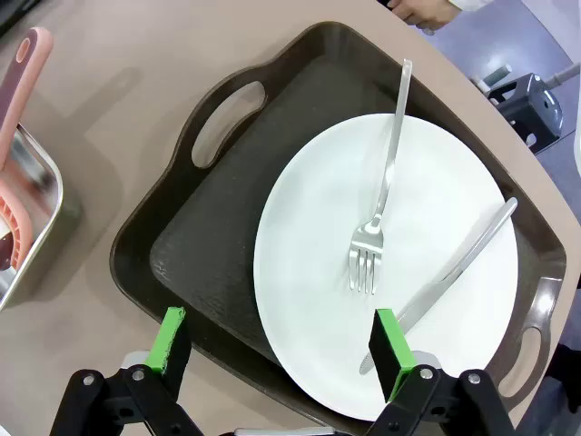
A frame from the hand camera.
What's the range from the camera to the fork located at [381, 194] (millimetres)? About 248 mm
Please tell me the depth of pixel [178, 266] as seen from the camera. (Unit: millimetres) About 229 mm
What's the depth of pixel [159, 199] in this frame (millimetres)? About 215 mm
